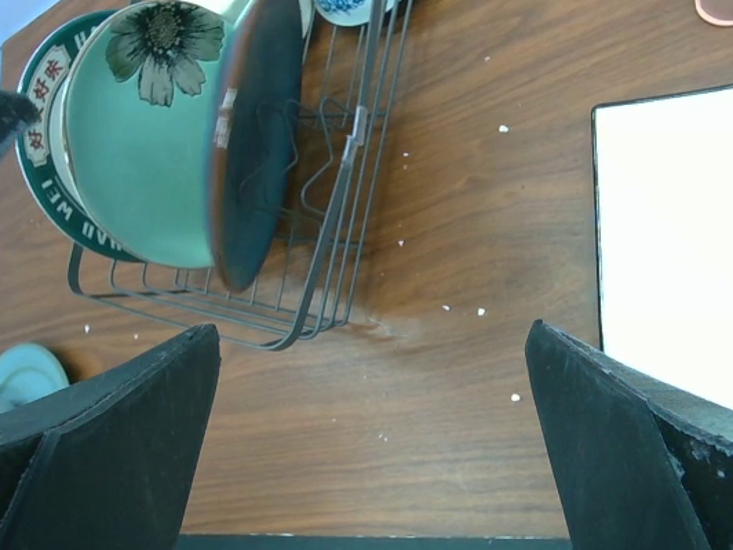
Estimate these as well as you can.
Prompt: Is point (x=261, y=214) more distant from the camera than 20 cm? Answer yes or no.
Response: Yes.

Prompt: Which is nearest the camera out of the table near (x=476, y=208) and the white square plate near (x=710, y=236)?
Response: The white square plate.

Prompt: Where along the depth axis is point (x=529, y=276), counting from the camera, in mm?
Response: 379 mm.

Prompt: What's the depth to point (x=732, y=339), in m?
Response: 0.287 m.

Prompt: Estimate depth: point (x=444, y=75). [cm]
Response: 43.7 cm.

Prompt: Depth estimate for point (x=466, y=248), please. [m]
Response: 0.406 m.

